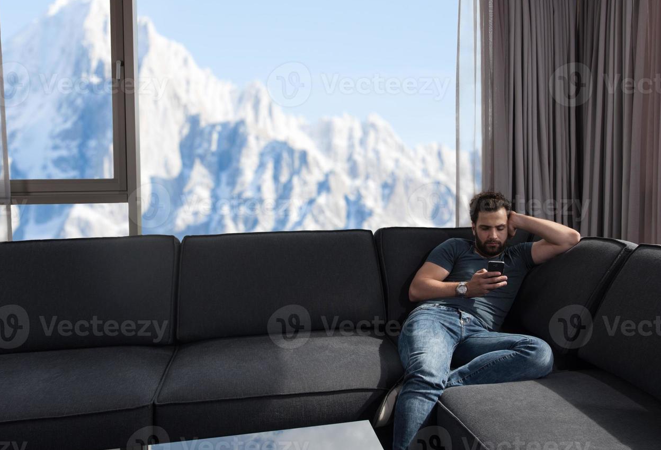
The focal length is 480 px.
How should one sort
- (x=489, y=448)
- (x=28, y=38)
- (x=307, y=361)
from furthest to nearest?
(x=28, y=38), (x=307, y=361), (x=489, y=448)

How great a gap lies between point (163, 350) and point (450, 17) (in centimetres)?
250

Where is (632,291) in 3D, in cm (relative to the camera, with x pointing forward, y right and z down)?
(156, 96, 21)

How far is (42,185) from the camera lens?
8.40 ft

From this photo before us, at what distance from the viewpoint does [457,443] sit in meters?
1.34

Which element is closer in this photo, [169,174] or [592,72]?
[592,72]

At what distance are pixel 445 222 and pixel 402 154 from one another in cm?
202

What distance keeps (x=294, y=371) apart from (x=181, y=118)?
3.93m

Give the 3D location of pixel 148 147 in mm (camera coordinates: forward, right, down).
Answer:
(4516, -1736, -732)

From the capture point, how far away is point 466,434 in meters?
1.30

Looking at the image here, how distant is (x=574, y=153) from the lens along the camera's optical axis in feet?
9.58

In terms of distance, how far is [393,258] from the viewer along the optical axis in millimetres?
2219

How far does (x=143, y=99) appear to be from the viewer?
3121 millimetres

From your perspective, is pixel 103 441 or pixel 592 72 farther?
pixel 592 72

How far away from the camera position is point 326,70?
129 inches

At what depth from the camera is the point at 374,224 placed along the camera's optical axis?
510 cm

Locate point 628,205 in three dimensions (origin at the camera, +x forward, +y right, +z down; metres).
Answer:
(2.51, 1.53, -0.10)

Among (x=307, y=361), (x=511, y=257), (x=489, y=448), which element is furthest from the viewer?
(x=511, y=257)

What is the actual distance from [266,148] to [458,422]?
3.88 m

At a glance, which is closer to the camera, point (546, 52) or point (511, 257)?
point (511, 257)

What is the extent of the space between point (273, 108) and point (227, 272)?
3.04 meters

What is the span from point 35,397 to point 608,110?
2897mm

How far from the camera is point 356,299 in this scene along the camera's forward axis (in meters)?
2.13
